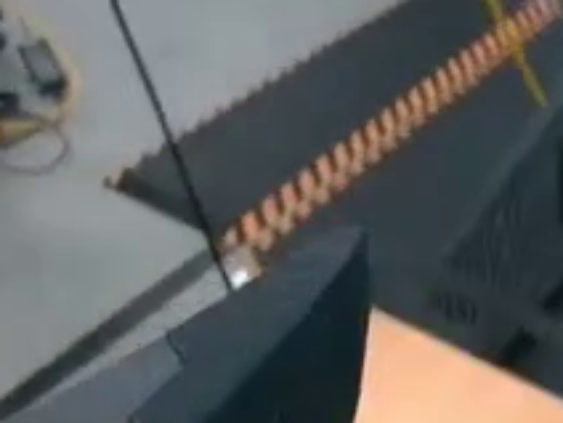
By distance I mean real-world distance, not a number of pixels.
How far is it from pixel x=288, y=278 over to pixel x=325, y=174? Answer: 2.08 metres
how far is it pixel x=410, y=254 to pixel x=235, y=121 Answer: 0.79 metres
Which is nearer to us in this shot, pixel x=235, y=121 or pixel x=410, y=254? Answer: Pixel x=410, y=254
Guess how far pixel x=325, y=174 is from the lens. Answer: 2.17 metres
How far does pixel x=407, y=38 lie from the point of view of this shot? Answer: 2.68 metres
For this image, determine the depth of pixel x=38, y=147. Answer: 2.55 metres
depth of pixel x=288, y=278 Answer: 0.09 metres
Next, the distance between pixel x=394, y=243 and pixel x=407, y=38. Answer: 0.99 metres
